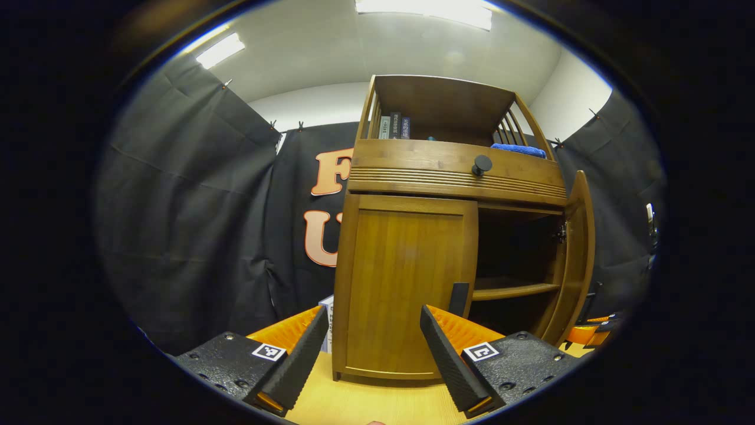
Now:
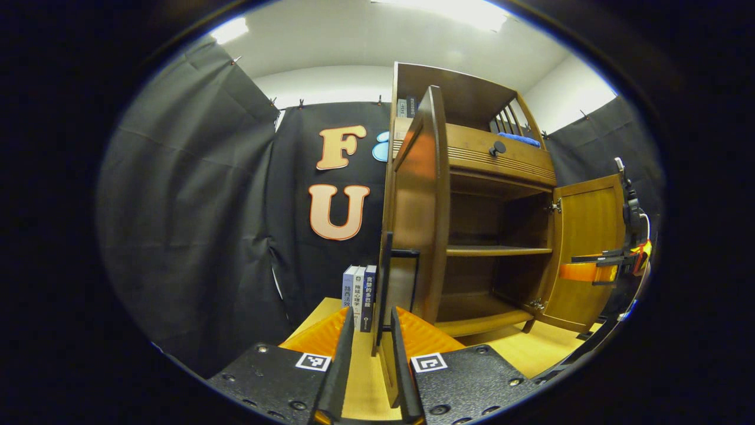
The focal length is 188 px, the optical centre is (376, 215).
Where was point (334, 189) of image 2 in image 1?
[327, 215]
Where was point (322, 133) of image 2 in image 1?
[318, 157]
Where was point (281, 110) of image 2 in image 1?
[282, 132]
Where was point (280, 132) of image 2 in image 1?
[280, 156]
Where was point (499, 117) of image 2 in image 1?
[501, 125]
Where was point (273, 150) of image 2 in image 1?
[273, 174]
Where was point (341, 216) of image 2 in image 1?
[333, 243]
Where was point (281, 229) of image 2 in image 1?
[279, 252]
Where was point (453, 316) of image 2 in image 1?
hidden
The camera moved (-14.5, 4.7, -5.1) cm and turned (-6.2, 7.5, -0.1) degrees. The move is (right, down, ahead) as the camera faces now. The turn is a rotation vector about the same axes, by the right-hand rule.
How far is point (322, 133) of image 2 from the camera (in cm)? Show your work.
Same point in image 1: (318, 157)
Lens distortion: too large to triangulate
Depth by eye ≈ 96.0 cm
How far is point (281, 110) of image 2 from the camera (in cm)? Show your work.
Same point in image 1: (282, 132)
Lens distortion: too large to triangulate
Depth by eye ≈ 100.1 cm
